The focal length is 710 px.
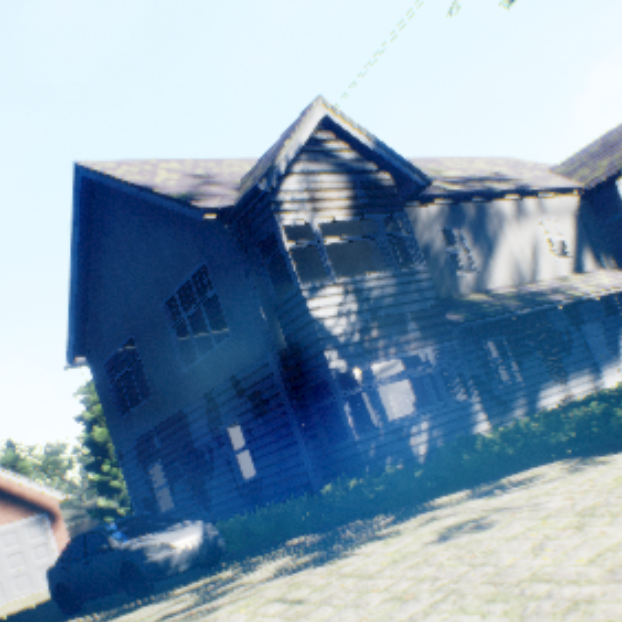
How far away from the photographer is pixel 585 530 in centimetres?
709

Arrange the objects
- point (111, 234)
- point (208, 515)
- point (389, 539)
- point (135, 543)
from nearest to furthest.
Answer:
point (389, 539), point (135, 543), point (208, 515), point (111, 234)

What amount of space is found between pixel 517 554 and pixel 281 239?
1006cm

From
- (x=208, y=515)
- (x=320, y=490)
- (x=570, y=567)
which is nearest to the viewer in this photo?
(x=570, y=567)

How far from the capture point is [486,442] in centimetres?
1276

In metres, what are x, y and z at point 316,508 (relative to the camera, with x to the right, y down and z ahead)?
(0.10, 4.17, 14.39)

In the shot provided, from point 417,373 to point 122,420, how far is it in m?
10.7

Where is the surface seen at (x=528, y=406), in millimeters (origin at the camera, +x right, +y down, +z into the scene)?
(6153, 2821, 20096)

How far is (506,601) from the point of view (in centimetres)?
562

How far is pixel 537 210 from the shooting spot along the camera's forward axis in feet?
79.2

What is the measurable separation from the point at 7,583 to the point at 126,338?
13.5 metres

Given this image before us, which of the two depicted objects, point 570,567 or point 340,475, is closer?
point 570,567

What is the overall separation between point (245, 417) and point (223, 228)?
14.7 ft

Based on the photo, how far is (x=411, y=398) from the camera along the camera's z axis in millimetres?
25616

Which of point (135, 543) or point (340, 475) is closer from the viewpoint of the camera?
point (135, 543)

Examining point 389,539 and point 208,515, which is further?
point 208,515

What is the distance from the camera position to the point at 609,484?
8916mm

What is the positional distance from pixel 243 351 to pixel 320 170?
4664 mm

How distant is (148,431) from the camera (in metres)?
21.1

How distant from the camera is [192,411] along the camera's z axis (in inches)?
740

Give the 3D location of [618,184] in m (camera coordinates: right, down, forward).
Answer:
(10.67, -4.26, 25.55)

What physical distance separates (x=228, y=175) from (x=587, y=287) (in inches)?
452

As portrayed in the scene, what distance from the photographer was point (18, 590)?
27272 mm
